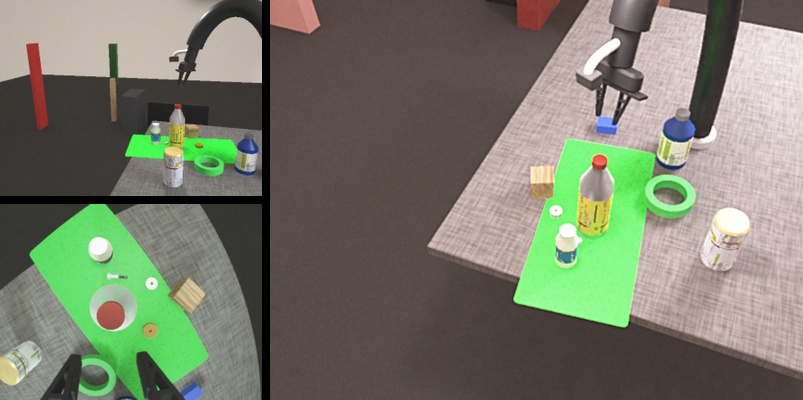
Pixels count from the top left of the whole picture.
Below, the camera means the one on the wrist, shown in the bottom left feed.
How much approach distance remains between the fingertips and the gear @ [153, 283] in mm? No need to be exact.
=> Around 267 mm.
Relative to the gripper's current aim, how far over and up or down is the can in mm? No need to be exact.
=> Left by 179 mm, then down by 160 mm.
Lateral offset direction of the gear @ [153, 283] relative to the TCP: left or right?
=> Right.
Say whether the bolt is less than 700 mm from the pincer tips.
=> Yes.
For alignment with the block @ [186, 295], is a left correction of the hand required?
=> No.
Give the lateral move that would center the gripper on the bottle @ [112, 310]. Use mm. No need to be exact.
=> Right by 6 mm.
